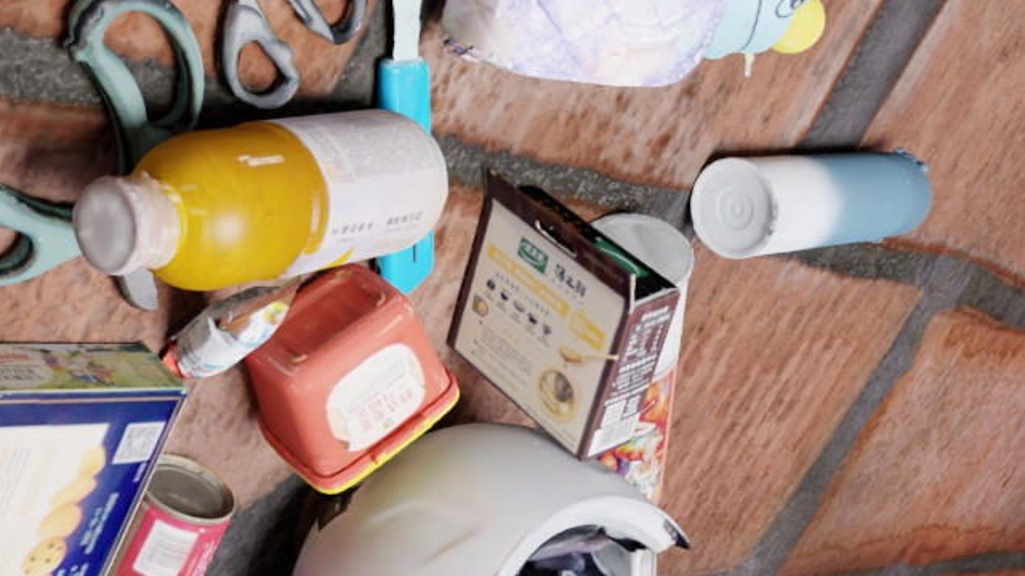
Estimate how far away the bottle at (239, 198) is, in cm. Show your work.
Edges: (76, 233), (448, 172)
Actual size across the line of sight ≈ 16.0 cm
Size in pixels = √((448 − 76)² + (233 − 172)²) = 377 px
Focal length ≈ 1470 px
Depth = focal length × actual size ÷ size in pixels = 1470 × 16.0 ÷ 377 = 62.4 cm
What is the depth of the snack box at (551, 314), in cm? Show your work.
Edges: (488, 172), (591, 459)
Actual size across the line of sight ≈ 16.5 cm
Size in pixels = √((591 − 488)² + (459 − 172)²) = 305 px
Depth = focal length × actual size ÷ size in pixels = 1470 × 16.5 ÷ 305 = 79.5 cm
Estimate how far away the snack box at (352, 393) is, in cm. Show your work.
Edges: (262, 434), (417, 315)
Actual size across the line of sight ≈ 9.7 cm
Size in pixels = √((417 − 262)² + (434 − 315)²) = 195 px
Depth = focal length × actual size ÷ size in pixels = 1470 × 9.7 ÷ 195 = 73.1 cm
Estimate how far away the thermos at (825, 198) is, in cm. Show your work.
Edges: (688, 209), (933, 197)
Actual size across the line of sight ≈ 16.5 cm
Size in pixels = √((933 − 688)² + (209 − 197)²) = 245 px
Depth = focal length × actual size ÷ size in pixels = 1470 × 16.5 ÷ 245 = 99.0 cm
